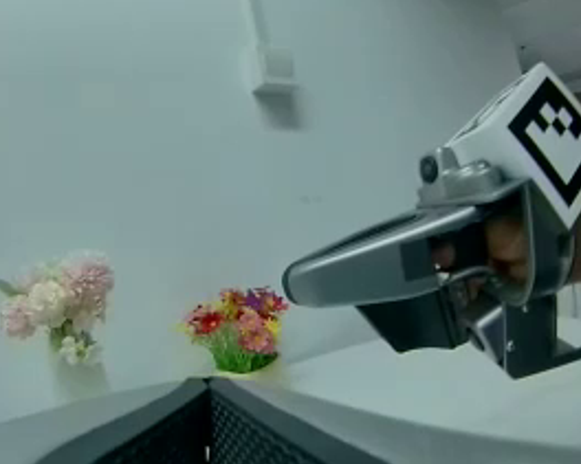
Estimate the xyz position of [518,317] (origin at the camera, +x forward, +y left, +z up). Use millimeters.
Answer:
(174, -129, -48)

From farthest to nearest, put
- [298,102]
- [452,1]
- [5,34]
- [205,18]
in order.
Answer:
[452,1], [298,102], [205,18], [5,34]

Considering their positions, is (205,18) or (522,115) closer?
(522,115)

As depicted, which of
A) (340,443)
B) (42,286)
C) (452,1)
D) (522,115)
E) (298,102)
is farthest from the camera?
(452,1)

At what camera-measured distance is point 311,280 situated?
17.5 cm

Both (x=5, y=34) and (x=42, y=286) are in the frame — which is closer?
(x=42, y=286)

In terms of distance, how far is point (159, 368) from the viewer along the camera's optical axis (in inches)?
19.01

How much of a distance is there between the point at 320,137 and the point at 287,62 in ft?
0.58

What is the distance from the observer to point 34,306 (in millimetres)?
240

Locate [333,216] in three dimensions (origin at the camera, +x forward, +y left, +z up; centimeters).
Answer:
(72.5, -9.3, 3.3)

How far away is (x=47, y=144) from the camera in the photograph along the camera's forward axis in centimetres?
39.4

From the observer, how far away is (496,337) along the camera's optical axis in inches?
7.13

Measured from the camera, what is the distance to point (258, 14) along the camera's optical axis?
0.64m

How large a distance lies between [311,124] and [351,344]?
0.49 meters

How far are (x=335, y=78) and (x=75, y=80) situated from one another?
22.61 inches

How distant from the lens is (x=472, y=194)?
0.17 m

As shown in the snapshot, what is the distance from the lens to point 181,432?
0.281ft

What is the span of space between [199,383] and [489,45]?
2.02 m

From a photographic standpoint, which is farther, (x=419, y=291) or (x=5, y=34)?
(x=5, y=34)

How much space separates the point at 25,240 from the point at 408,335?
47.6 cm

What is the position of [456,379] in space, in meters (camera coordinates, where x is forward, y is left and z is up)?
(0.536, -0.289, -0.248)

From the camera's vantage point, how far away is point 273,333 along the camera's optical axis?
45.1 cm

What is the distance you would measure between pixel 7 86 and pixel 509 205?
0.60 m
